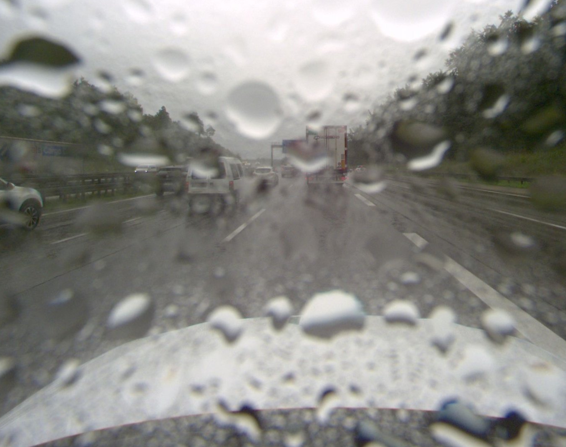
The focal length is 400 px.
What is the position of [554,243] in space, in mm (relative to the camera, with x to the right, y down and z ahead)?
(5213, 375, 7440)

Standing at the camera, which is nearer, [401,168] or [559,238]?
[559,238]

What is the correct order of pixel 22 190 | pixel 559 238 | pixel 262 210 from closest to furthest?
pixel 559 238 → pixel 22 190 → pixel 262 210

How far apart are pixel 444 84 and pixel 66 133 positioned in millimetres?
66428

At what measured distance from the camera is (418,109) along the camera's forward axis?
6905 cm

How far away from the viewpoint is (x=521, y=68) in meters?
33.6

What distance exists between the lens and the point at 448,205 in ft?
47.4

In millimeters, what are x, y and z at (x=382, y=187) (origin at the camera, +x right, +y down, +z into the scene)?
(6312, -2204, 24704)

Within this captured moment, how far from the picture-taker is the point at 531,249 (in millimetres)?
6955

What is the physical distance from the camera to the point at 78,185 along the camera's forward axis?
67.9 feet

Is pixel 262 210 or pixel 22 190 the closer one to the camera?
pixel 22 190

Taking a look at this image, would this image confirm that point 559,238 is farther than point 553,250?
Yes

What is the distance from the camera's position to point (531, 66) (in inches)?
1300

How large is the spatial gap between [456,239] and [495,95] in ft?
145

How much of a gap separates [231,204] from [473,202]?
30.0 feet

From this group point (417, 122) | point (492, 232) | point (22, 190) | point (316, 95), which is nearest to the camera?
point (492, 232)

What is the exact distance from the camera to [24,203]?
9965 millimetres

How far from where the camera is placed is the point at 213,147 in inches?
557

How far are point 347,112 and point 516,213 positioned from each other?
47.3 ft

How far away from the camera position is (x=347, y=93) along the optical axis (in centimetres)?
2392

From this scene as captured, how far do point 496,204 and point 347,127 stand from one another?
39.9ft

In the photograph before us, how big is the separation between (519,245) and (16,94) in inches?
3522

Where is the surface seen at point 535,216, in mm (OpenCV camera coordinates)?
(7092, -174, 10843)
